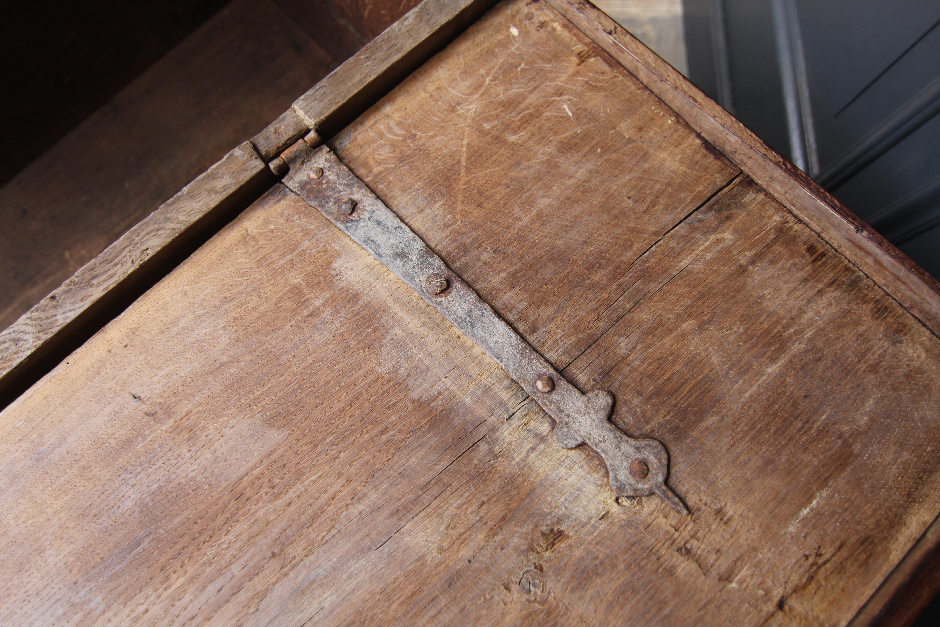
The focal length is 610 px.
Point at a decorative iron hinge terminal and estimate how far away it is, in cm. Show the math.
Position in the image: (478, 321)
Opposite edges: (289, 149), (686, 513)
Size in pixels = √((686 − 289)² + (513 − 149)²) = 539 px
Physical size ≈ 28.0 cm
Depth = focal length × physical size ÷ size in pixels = 610 × 28.0 ÷ 539 = 31.7 cm
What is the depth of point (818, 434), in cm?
30.2
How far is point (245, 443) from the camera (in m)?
0.309
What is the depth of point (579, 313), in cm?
32.1
